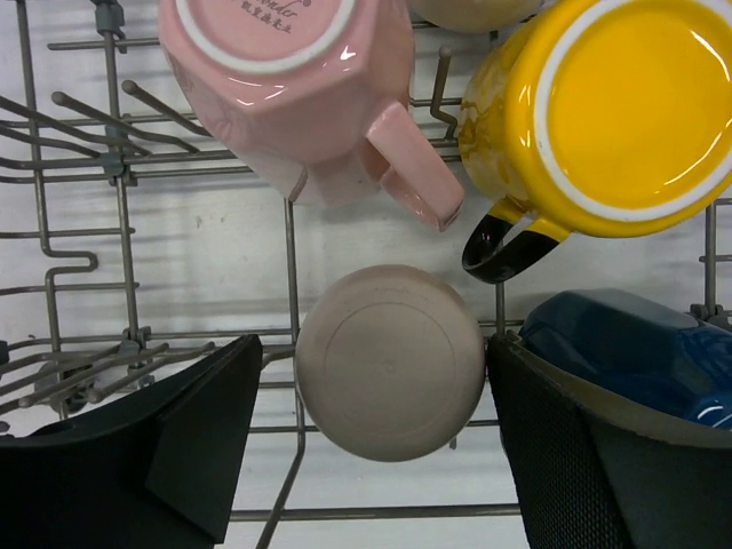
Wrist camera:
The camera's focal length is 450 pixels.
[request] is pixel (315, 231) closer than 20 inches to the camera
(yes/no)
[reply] yes
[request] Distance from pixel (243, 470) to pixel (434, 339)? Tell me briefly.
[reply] Close to 8.8 inches.
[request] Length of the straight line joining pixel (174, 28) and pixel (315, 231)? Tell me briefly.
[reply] Looks like 6.4 inches.
